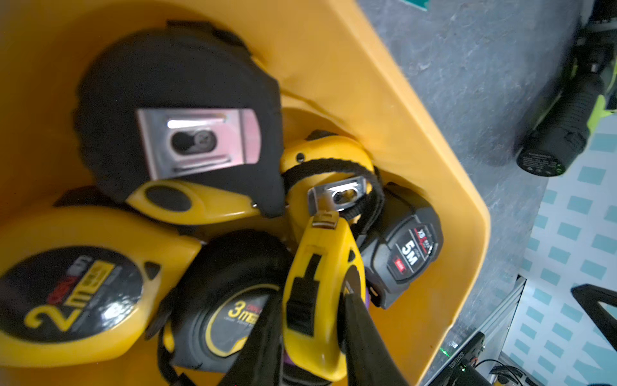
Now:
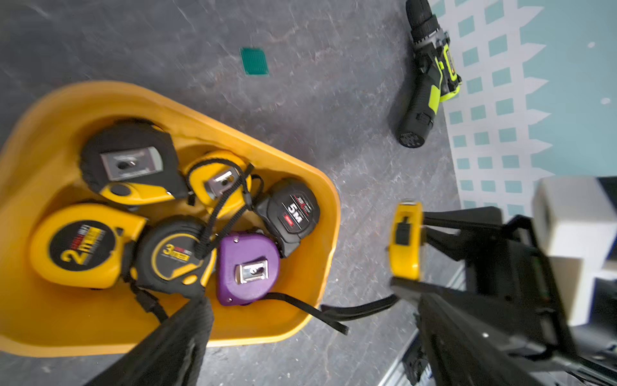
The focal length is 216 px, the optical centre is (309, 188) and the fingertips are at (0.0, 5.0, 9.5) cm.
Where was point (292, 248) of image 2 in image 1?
[395, 298]
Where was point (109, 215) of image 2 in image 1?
[134, 236]
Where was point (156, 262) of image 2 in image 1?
[213, 329]
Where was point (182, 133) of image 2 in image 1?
[291, 87]
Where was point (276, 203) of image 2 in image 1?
[387, 245]
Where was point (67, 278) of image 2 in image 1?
[35, 357]
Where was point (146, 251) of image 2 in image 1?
[198, 311]
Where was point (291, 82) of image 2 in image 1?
[447, 34]
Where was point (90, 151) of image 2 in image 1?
[110, 92]
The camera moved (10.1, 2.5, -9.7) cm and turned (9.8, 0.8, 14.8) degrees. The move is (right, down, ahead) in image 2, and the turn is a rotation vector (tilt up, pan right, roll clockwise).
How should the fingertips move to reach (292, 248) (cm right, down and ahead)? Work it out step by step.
In image 1: (395, 298)
Lens distortion: small
Without the rotation = (395, 298) rotated by (-9.8, -0.8, -14.8) degrees = (433, 319)
Parallax in x = 433 - 292 = 141 px
Pixels from centre = 433 - 309 = 124 px
Depth = (focal length * move right - pixels from centre * move ahead) / parallax = (216 * 10.1 - 124 * (-9.7)) / 141 = (2181.6 - (-1202.8)) / 141 = 3384.4 / 141 = 24.0 cm
Right of the camera: about -1.9 cm
Down from the camera: about 6.2 cm
From the fingertips = (right, down, depth) - fingertips = (-1.9, 6.2, 24.0) - (0.0, 5.0, 9.5) = (-1.9, 1.2, 14.5) cm
If I closed now, would that point be between the fingertips? no
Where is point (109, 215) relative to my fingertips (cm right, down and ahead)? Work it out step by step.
In image 1: (134, 236)
Lens distortion: small
Without the rotation = (134, 236) rotated by (-9.8, -0.8, -14.8) degrees = (140, 326)
Parallax in y = 326 - 215 = 111 px
Pixels from centre = 326 - 188 = 138 px
Depth = (focal length * move down - pixels from centre * move ahead) / parallax = (216 * 2.5 - 138 * (-9.7)) / 111 = (540 - (-1338.6)) / 111 = 1878.6 / 111 = 16.9 cm
Right of the camera: about -15.8 cm
Down from the camera: about 1.9 cm
From the fingertips = (right, down, depth) - fingertips = (-15.8, 1.9, 16.9) - (0.0, 5.0, 9.5) = (-15.8, -3.1, 7.4) cm
If I closed now, would that point be between the fingertips? no
